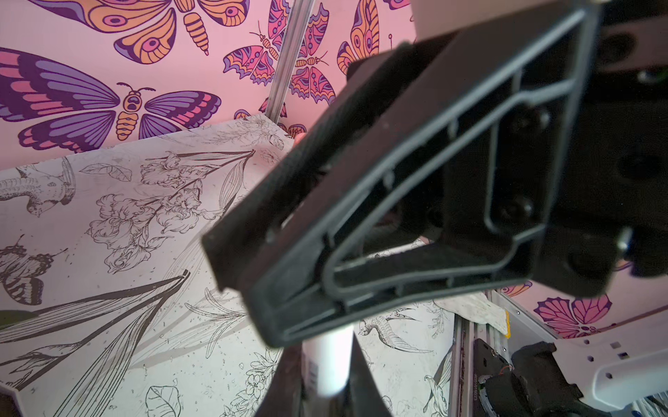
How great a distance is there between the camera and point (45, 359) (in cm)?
23.2

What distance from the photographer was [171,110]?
1.624ft

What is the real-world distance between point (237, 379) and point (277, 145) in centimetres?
50.9

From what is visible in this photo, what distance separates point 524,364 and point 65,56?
75.5cm

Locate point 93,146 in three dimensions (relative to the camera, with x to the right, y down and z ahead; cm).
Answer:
(-40.2, -9.5, 41.5)

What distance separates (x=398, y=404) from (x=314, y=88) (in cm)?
68.2

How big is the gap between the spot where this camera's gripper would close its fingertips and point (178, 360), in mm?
271

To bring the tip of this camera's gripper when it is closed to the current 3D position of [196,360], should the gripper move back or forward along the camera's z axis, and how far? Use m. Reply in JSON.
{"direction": "forward", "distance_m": 0.186}

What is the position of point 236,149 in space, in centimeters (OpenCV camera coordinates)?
(-20.4, -12.3, 56.7)

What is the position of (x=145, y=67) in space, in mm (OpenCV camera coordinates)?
(-306, -223, 410)

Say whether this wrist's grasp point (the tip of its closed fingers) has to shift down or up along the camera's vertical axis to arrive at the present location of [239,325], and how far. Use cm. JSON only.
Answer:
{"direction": "down", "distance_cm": 10.6}

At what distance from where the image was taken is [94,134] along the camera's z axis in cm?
40.5

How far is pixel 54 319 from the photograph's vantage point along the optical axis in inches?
9.96

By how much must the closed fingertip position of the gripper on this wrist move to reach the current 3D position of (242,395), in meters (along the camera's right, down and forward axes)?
(-0.091, 0.161, 0.182)

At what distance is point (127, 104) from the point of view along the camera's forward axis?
1.379 ft

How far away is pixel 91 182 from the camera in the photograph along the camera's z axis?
36.8 centimetres

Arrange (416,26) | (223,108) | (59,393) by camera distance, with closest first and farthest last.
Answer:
(416,26)
(59,393)
(223,108)

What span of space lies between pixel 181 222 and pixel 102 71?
25.0cm

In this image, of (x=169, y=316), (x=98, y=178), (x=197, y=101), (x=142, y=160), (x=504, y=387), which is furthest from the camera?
(x=197, y=101)

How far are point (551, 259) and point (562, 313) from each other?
77.1cm

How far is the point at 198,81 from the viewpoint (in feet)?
1.662

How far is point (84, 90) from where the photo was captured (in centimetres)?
36.0

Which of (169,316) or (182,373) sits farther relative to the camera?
(169,316)

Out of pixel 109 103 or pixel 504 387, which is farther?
pixel 109 103

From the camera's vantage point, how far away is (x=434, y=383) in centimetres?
38.6

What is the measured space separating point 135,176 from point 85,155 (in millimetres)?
82

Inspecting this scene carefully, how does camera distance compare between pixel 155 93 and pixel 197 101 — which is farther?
pixel 197 101
